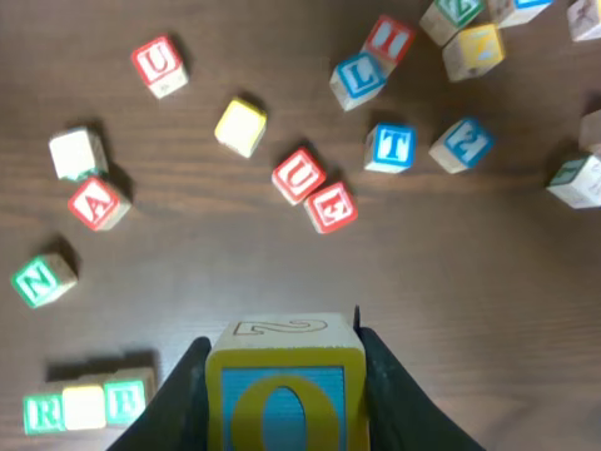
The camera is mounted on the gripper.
What distance separates the surface at (391, 87) from the camera?
A) 35 cm
B) 50 cm
-> A)
Does the surface at (322, 55) fall at a range of less than 60 cm from the camera?
A) Yes
B) No
-> A)
Distance of the surface at (413, 79) relative to the surface at (334, 271)?
A) 11 cm
B) 47 cm
C) 29 cm
D) 18 cm
-> D)
How far from the surface at (391, 87) is the surface at (322, 55)?
A) 6 cm
B) 11 cm
C) 4 cm
-> A)
What distance is the surface at (41, 295) from the camera at?
A) 29 cm
B) 54 cm
-> A)
